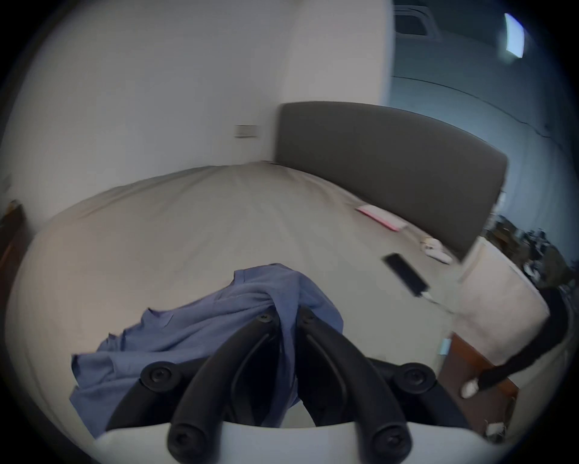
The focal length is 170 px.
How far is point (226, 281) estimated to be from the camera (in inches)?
13.65

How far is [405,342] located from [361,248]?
1.006 ft

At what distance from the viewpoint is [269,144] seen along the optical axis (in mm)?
1309

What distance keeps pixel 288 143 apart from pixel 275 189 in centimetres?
56.5

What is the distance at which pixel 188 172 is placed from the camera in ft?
3.116

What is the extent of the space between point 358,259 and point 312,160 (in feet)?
2.582

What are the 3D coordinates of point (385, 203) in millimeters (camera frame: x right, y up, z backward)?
(469, 145, -747)

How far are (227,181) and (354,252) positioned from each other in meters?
0.728

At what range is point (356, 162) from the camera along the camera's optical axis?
80.1 cm

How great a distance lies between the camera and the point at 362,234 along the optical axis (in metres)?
0.568

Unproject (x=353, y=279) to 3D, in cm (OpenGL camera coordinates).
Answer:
(15.5, -11.5, -39.2)

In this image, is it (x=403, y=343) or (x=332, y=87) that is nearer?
(x=403, y=343)

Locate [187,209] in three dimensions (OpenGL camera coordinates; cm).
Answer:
(-39.2, 9.0, -57.9)

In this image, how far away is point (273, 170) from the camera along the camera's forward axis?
1116 millimetres

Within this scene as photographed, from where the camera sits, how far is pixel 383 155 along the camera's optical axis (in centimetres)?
67.9

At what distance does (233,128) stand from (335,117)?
72.4 centimetres

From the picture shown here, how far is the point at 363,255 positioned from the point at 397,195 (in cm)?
42.7

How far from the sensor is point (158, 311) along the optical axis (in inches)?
8.66

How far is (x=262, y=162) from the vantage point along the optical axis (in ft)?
4.222

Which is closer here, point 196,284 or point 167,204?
point 196,284

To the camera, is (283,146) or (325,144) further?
(283,146)

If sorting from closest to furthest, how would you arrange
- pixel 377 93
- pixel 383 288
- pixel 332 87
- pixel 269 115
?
pixel 383 288 → pixel 377 93 → pixel 332 87 → pixel 269 115

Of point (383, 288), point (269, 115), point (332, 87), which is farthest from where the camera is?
point (269, 115)
